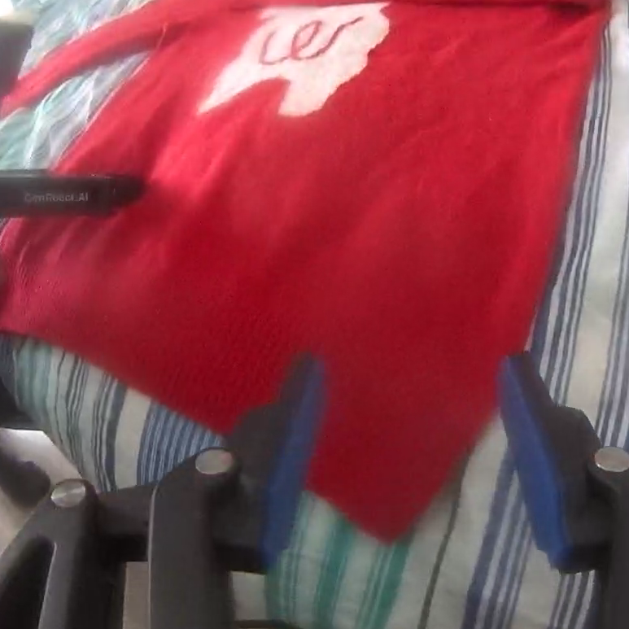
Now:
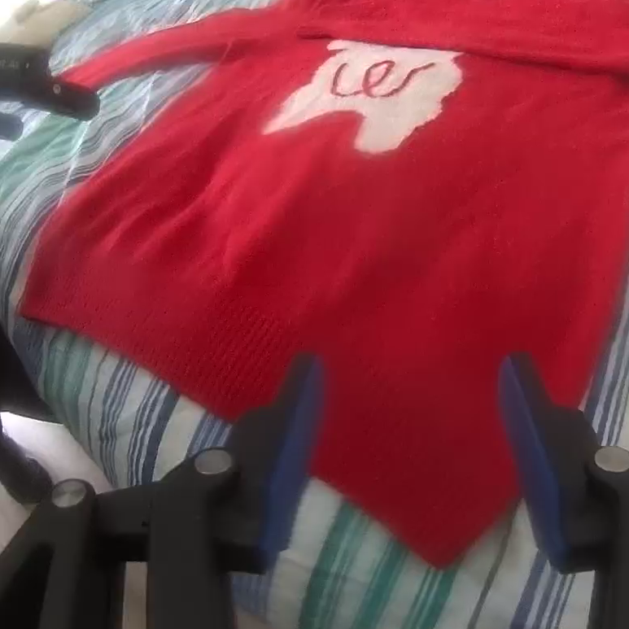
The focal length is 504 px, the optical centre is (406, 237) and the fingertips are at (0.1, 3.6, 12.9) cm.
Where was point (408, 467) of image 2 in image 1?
[347, 437]
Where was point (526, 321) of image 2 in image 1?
[458, 270]
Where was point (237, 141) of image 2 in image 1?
[173, 126]
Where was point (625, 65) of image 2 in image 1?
out of view
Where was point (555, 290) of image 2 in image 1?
[487, 235]
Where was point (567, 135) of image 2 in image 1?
[497, 72]
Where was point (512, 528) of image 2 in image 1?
[460, 496]
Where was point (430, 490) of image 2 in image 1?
[372, 460]
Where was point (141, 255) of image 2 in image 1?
[88, 254]
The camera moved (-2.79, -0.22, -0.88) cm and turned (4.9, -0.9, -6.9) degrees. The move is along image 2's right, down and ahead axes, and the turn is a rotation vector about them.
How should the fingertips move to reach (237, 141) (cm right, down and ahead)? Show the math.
Same point in image 1: (173, 126)
Lens distortion: too large to triangulate
Estimated depth ≈ 31.6 cm
Right of the camera ≈ -11.2 cm
Down from the camera ≈ -6.3 cm
From the fingertips = (right, down, depth) - fingertips = (-11.2, -6.3, 31.6) - (0.1, 3.6, 12.9) = (-11.3, -9.9, 18.7) cm
Between the fingers? no
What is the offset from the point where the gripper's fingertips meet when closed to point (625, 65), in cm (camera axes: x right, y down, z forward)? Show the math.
Same point in image 1: out of view, so can't triangulate
Estimated depth ≈ 29.9 cm
Right of the camera ≈ 14.6 cm
Down from the camera ≈ -11.5 cm
From the fingertips = (right, down, depth) - fingertips = (14.6, -11.5, 29.9) - (0.1, 3.6, 12.9) = (14.5, -15.1, 17.0) cm
Between the fingers? no
